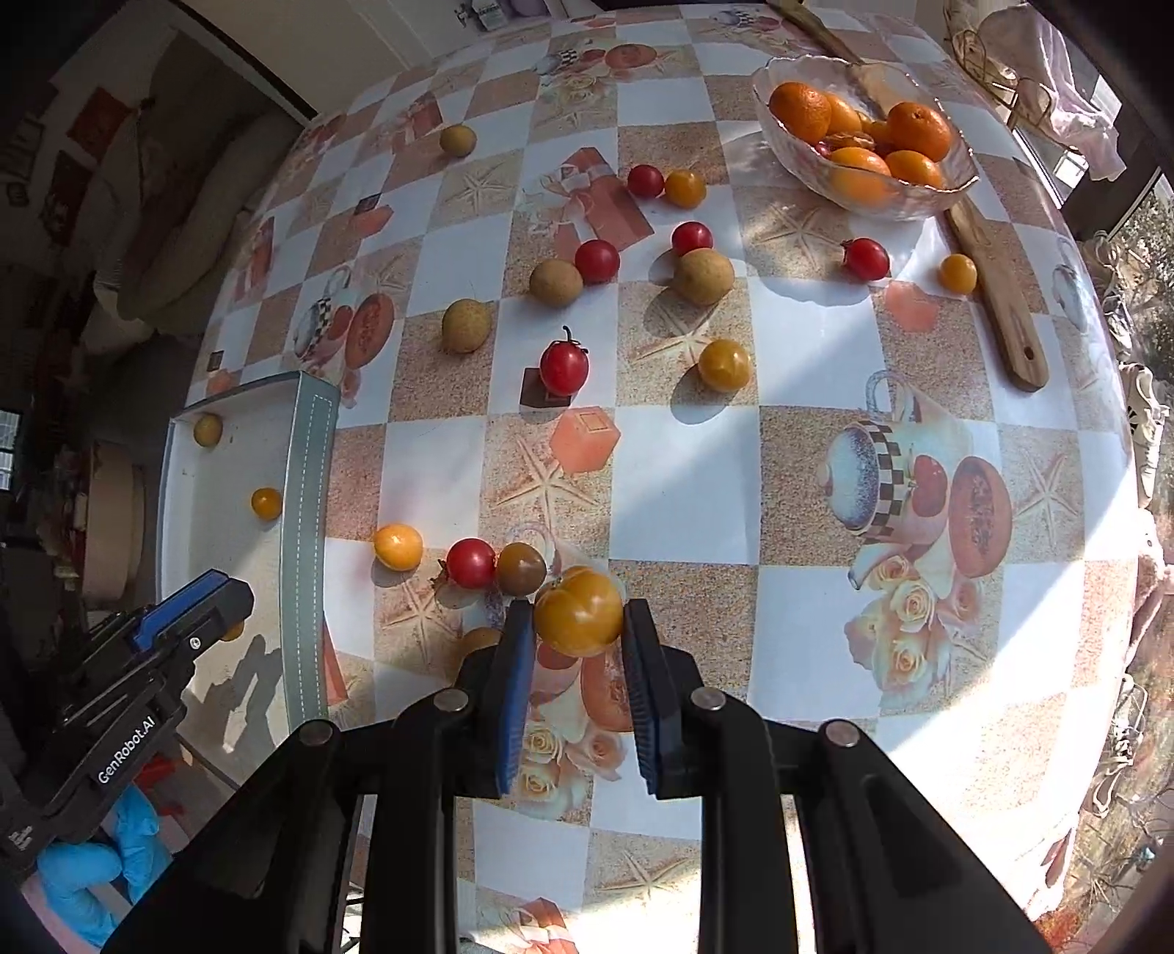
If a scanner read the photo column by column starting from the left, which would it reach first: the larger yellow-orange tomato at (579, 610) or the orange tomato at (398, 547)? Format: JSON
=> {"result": "the orange tomato"}
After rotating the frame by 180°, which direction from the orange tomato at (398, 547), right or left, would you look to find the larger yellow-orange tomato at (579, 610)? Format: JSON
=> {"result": "left"}
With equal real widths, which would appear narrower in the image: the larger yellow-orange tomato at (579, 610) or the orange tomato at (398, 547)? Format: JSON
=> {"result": "the orange tomato"}
